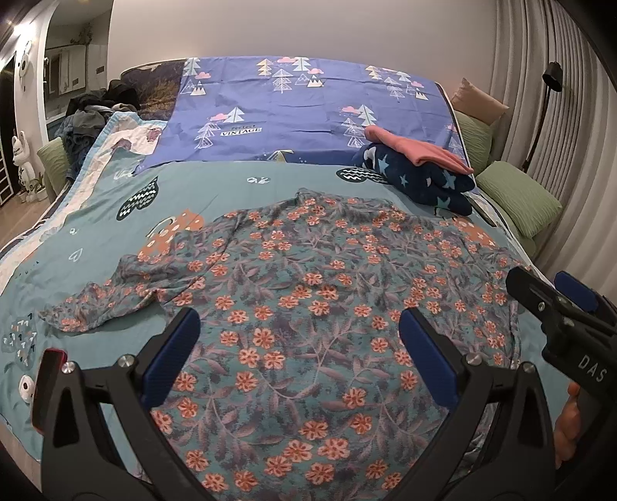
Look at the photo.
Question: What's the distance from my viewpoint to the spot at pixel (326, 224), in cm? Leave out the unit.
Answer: 35.8

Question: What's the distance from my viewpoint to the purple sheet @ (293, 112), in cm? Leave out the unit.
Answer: 93.0

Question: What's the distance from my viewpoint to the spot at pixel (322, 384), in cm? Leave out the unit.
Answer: 16.7

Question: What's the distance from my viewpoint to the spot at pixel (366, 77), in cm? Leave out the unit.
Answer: 102.9

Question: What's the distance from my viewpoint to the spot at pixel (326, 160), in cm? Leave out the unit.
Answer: 76.2

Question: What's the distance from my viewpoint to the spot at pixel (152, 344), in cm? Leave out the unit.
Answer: 7.3

